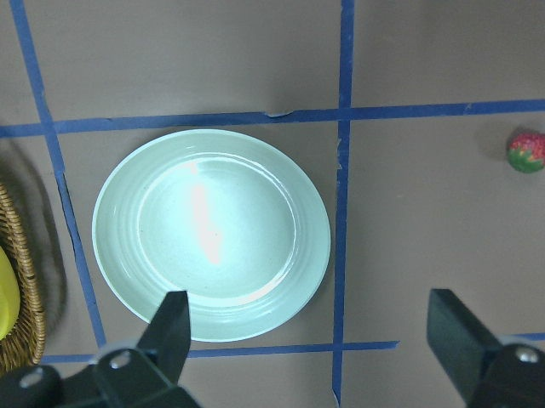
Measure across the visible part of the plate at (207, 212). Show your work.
Actual size ≈ 19.5 cm
Edge pixels: (100, 191), (322, 276)
Apparent size = √((322 − 100)² + (276 − 191)²) = 238 px
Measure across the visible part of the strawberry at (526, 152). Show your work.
Actual size ≈ 3.1 cm
Edge pixels: (526, 133), (526, 172)
Apparent size = 172 − 133 = 39 px
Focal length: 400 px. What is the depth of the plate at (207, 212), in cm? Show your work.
Depth = focal length × actual size ÷ apparent size = 400 × 19.5 ÷ 238 = 32.8 cm
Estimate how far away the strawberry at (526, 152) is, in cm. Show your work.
Depth = focal length × actual size ÷ apparent size = 400 × 3.1 ÷ 39 = 31.8 cm
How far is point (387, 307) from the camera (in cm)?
38.9
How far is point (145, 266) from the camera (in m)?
0.36
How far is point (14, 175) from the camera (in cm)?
33.2
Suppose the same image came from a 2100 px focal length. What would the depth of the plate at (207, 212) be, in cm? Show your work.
Depth = focal length × actual size ÷ apparent size = 2100 × 19.5 ÷ 238 = 172.1 cm
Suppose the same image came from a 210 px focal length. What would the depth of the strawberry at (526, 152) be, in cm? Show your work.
Depth = focal length × actual size ÷ apparent size = 210 × 3.1 ÷ 39 = 16.7 cm
